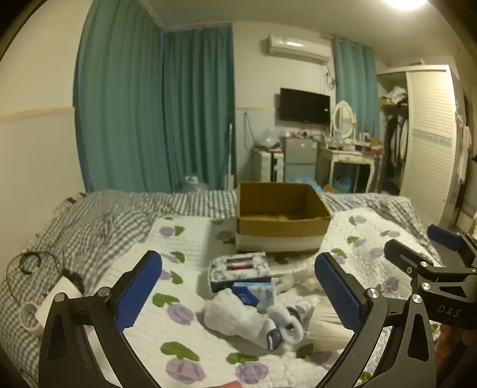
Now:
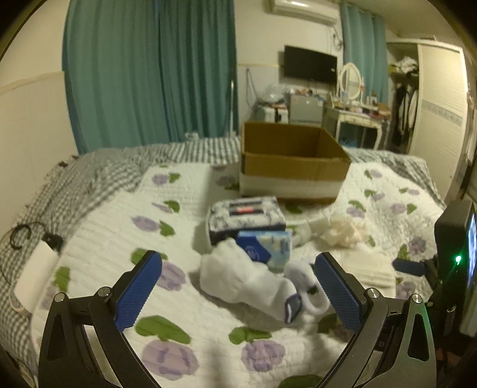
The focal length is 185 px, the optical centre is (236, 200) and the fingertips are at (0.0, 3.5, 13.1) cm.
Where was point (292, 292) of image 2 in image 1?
[272, 327]
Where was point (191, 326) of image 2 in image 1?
[199, 350]
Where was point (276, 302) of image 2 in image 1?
[261, 335]
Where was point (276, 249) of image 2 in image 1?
[263, 297]
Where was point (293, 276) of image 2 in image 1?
[273, 317]
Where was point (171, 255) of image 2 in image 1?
[182, 298]
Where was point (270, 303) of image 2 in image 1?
[257, 335]
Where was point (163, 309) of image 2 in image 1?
[179, 337]
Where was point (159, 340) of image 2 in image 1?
[177, 358]
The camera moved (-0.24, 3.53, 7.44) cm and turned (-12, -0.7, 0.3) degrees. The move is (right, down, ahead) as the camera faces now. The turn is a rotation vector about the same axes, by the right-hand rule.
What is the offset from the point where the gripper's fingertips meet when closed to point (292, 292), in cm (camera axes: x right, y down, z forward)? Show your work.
In image 1: (272, 327)
Lens distortion: too large to triangulate
Depth ≈ 16.1 cm
Right of the camera ≈ 5.5 cm
Down from the camera ≈ 9.0 cm
Offset = (right, down, depth) - fingertips = (5.5, 9.0, 16.1) - (0.0, 3.5, 13.1) = (5.5, 5.5, 3.0) cm
Is that point where the fingertips would close? no
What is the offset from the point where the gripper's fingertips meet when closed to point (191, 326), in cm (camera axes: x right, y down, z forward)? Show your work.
In image 1: (199, 350)
Lens distortion: too large to triangulate
Depth ≈ 14.4 cm
Right of the camera ≈ -4.4 cm
Down from the camera ≈ 12.1 cm
Offset = (right, down, depth) - fingertips = (-4.4, 12.1, 14.4) - (0.0, 3.5, 13.1) = (-4.4, 8.6, 1.3) cm
Is that point where the fingertips would close? no
